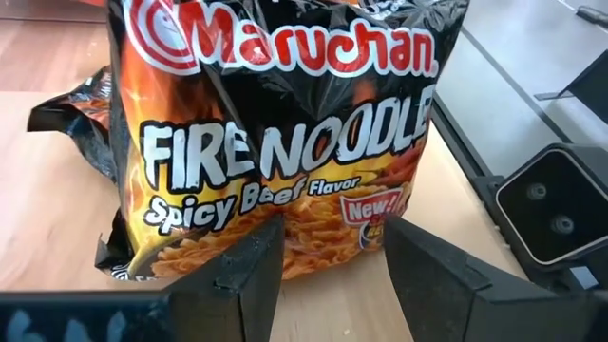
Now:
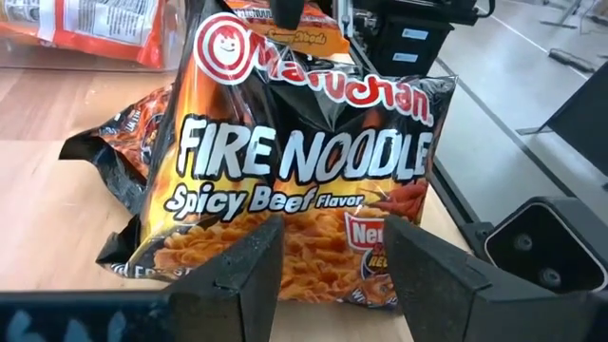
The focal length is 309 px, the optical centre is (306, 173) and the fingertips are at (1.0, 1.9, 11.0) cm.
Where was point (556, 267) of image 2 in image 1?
[570, 214]
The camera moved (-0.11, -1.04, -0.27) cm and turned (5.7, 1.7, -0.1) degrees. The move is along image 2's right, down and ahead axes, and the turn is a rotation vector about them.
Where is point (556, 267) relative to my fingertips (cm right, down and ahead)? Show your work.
Same point in image 1: (570, 214)
Lens distortion: small
Without the rotation = (570, 214) rotated by (-5.7, -1.7, 0.1) degrees = (559, 245)
Parallax in y = 245 − 267 = -22 px
Pixels from centre = 245 − 173 = 72 px
Depth = (focal length × move down − pixels from centre × move ahead) ÷ parallax = (309 × (-1.04) − 72 × (-0.27)) ÷ (-22) = (-321.36 − (-19.44)) ÷ (-22) = -301.92 ÷ (-22) = 13.7 cm
Right of the camera = (x − centre x) × depth ÷ focal length = (556 − 306) × 13.7 ÷ 309 = 11.1 cm
Down from the camera = (y − centre y) × depth ÷ focal length = (267 − 173) × 13.7 ÷ 309 = 4.2 cm
Offset = (right, down, depth) − fingertips = (11.1, 4.2, 13.7) − (1.0, 1.9, 11.0) = (10.1, 2.3, 2.7) cm
Would the fingertips close on that exact spot? no
